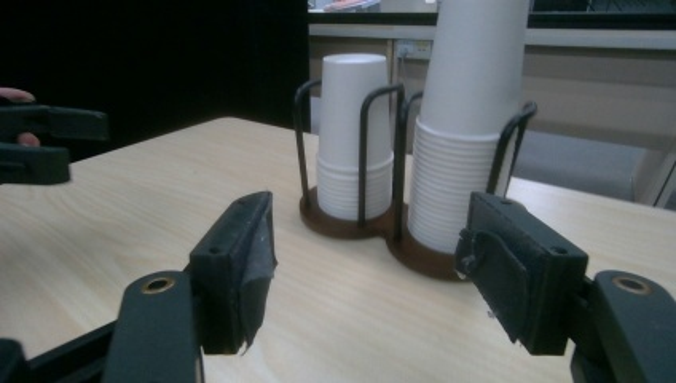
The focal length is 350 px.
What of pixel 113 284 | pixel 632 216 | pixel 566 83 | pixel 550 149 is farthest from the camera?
pixel 550 149

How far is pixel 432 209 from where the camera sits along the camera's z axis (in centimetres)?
27.4

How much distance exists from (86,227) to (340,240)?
0.855 feet

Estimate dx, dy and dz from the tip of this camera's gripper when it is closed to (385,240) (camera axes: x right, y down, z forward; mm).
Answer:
(35, 38, 208)

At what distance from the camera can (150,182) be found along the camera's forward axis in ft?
1.427

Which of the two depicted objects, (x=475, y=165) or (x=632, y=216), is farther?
(x=632, y=216)

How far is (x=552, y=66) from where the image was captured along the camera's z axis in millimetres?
1368

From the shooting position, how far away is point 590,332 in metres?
0.065

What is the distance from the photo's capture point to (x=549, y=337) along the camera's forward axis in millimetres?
73

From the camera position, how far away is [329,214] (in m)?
0.339

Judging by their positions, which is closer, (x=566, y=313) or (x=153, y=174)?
(x=566, y=313)

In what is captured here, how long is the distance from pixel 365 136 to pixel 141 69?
1.034 meters

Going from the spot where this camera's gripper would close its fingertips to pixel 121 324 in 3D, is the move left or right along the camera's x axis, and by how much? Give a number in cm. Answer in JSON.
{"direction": "left", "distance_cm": 4.4}

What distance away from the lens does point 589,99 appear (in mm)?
1342

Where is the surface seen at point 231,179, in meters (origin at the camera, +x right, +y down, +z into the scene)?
(-0.133, -0.015, 0.437)

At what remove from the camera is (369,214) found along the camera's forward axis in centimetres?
32.9

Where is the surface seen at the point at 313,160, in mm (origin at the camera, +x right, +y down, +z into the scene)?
(-34, -44, 487)

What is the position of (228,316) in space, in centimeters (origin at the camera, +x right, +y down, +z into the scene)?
(-2.2, 2.6, 7.2)

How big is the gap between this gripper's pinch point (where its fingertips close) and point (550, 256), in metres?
0.056

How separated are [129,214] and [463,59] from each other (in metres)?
0.355

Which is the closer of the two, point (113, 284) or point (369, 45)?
point (113, 284)

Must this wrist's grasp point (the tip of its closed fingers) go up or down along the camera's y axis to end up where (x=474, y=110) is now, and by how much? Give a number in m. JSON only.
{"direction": "up", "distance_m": 0.060}

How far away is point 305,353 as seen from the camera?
22.1 cm

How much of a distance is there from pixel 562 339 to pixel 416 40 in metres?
1.767

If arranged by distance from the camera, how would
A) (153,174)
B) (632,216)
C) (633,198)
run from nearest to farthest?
(632,216) < (153,174) < (633,198)

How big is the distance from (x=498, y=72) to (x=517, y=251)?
0.182 meters

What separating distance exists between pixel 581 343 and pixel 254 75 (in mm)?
1501
